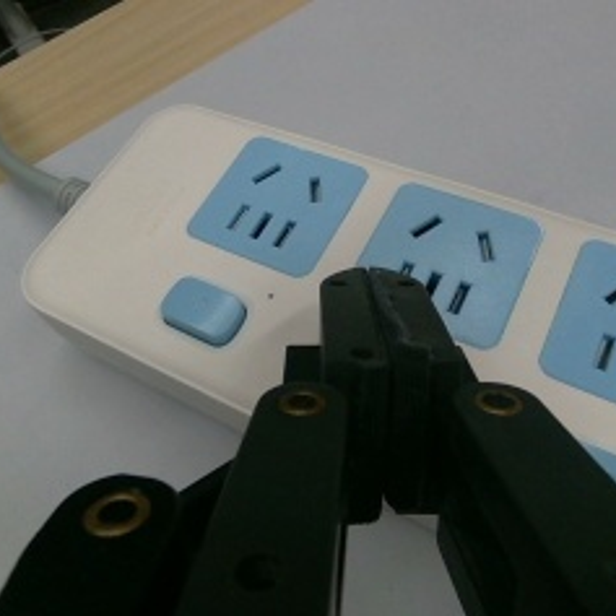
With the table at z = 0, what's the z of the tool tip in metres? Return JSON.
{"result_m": 0.035}
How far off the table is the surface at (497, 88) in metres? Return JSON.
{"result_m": 0.000}
